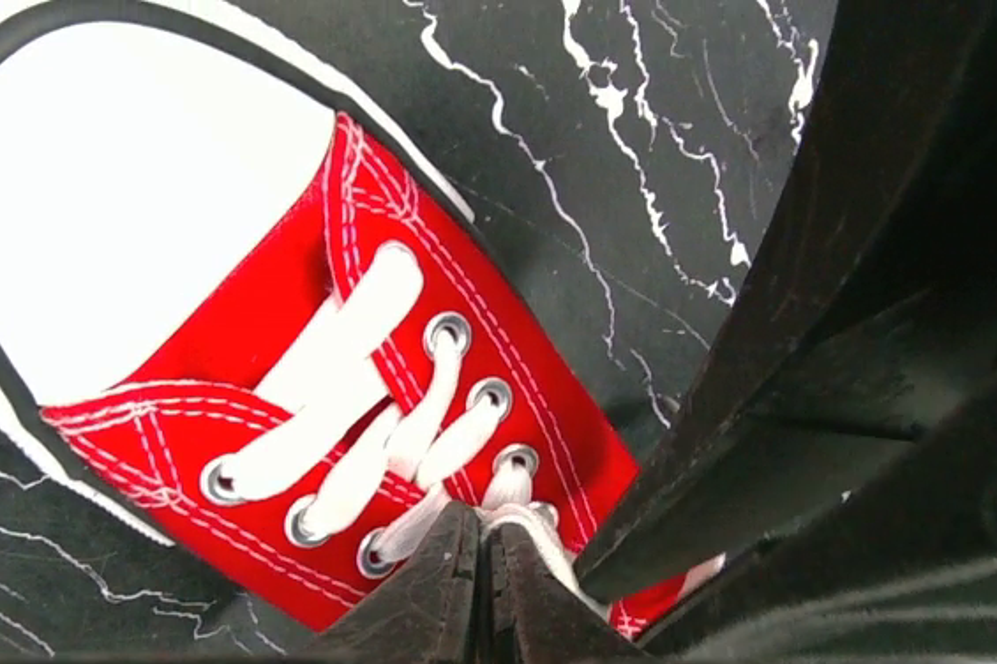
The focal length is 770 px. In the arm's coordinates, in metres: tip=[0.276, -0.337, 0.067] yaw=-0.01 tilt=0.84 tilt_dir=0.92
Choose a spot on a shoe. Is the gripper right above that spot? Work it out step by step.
Shoe: at (193, 278)
Where the gripper would land: (462, 511)
Offset right in the image ~ -0.048 m
Offset up in the image ~ 0.048 m
Image right, in the arm's axes = (cos(yaw), sin(yaw)) = (cos(-0.01), sin(-0.01)) = (1.000, -0.010)
Image up, in the arm's axes = (-sin(yaw), cos(yaw)) = (0.010, 1.000)
Move = offset right * image right + offset up * image up = -0.048 * (1.000, -0.010) + 0.048 * (0.010, 1.000) = (-0.048, 0.048) m
Goal = tip + move = (0.276, -0.337) + (-0.048, 0.048) = (0.228, -0.289) m
Length of the move = sqrt((-0.048)**2 + 0.048**2) = 0.068 m
Lined up (within 0.02 m)? 0.068 >= 0.02, so no
